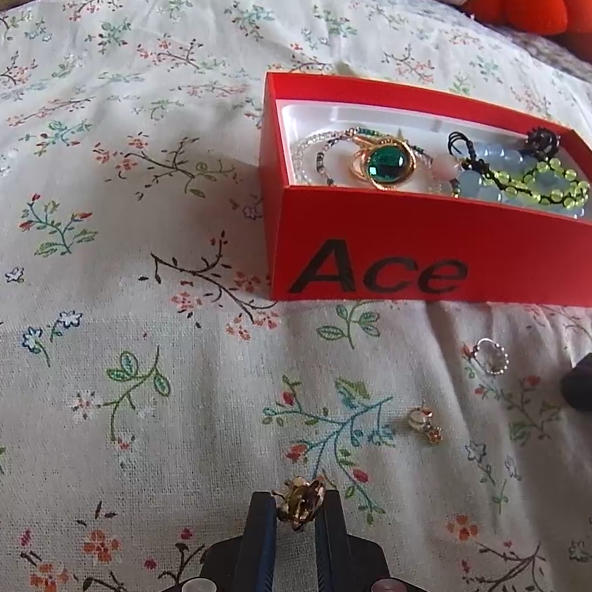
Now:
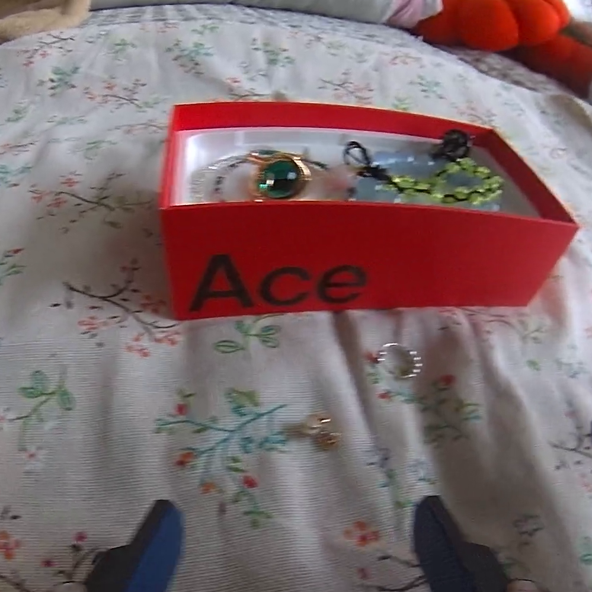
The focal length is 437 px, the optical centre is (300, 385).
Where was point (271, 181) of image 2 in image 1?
[378, 165]
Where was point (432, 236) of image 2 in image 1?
[534, 239]
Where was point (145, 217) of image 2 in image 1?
[230, 187]
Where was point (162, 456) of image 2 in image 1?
[272, 448]
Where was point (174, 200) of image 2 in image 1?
[289, 178]
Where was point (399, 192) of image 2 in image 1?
[500, 189]
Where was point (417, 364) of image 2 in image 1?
[505, 361]
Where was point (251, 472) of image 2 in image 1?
[362, 466]
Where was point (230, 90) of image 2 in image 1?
[293, 57]
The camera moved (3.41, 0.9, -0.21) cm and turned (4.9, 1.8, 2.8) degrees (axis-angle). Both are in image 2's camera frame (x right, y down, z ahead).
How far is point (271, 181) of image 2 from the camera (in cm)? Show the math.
Same point in image 1: (378, 165)
Lens distortion: too large to triangulate
Depth ≈ 16.4 cm
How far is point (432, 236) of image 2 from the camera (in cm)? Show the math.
Same point in image 1: (534, 239)
Lens distortion: too large to triangulate
Depth ≈ 15.8 cm
